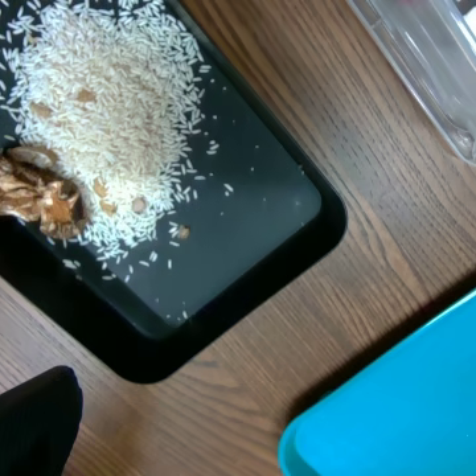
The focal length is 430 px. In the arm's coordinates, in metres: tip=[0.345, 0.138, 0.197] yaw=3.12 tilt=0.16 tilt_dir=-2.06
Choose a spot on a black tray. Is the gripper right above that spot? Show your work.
Black tray: pixel (266, 230)
Where the gripper would land: (265, 196)
Offset right in the picture ≈ 0.001 m
Offset up in the picture ≈ -0.024 m
Picture right, in the arm's axes = (cos(yaw), sin(yaw)) = (cos(3.12), sin(3.12)) = (-1.000, 0.022)
Picture up, in the arm's axes = (-sin(yaw), cos(yaw)) = (-0.022, -1.000)
Move = offset right × picture right + offset up × picture up = 0.001 × (-1.000, 0.022) + (-0.024) × (-0.022, -1.000) = (0.000, 0.024) m
Target = tip + move = (0.345, 0.138) + (0.000, 0.024) = (0.345, 0.162) m
Length of the move = √(0.000² + 0.024²) = 0.024 m
Lined up (within 0.02 m)? 0.024 ≥ 0.02, so no
